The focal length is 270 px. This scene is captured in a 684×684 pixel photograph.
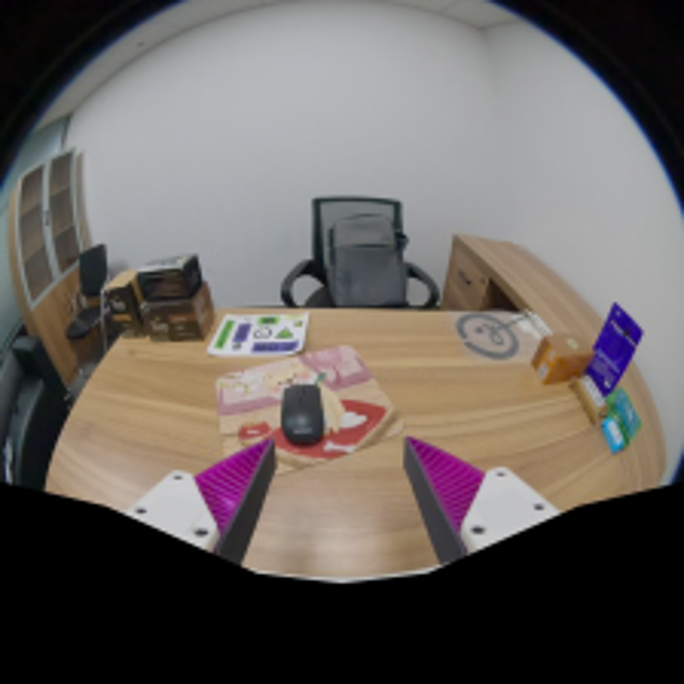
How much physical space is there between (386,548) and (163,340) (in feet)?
1.889

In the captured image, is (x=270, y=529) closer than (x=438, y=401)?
Yes

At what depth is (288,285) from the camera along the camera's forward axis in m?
1.032

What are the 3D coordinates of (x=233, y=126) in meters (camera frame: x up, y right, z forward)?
(1.291, -0.656, 1.098)

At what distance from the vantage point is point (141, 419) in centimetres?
34.6

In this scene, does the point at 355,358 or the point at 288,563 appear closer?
the point at 288,563

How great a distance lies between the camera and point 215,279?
176.1 cm

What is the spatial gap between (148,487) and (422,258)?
1802 millimetres

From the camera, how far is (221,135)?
112.8cm

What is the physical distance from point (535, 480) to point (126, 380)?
0.758 metres

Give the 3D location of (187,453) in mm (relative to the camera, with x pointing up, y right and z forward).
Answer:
(-164, -226, 316)

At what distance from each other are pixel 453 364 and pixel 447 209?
1.394 metres

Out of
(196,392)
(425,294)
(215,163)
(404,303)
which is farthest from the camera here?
(425,294)

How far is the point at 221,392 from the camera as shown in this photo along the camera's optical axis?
41.0cm

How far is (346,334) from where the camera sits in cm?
53.9

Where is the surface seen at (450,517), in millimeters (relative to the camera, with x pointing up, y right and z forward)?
(-64, 39, 75)

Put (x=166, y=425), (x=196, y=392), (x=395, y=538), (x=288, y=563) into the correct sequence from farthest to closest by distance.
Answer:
1. (x=196, y=392)
2. (x=166, y=425)
3. (x=395, y=538)
4. (x=288, y=563)

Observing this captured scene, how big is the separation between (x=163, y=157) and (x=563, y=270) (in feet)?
8.067

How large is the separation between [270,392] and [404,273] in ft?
2.837

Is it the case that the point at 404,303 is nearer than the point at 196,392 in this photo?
No

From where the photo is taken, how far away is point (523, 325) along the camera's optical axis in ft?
1.887

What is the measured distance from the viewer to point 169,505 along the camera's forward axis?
2.71 inches

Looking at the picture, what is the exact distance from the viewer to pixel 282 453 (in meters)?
0.332
